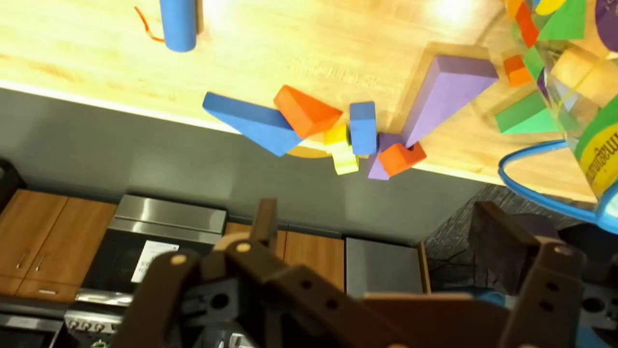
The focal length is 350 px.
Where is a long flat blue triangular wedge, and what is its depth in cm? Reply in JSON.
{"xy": [255, 123], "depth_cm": 51.3}
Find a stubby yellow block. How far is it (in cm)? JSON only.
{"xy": [343, 157], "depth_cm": 56.2}
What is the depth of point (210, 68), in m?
0.49
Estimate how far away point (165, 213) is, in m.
2.49
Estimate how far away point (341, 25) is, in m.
0.43
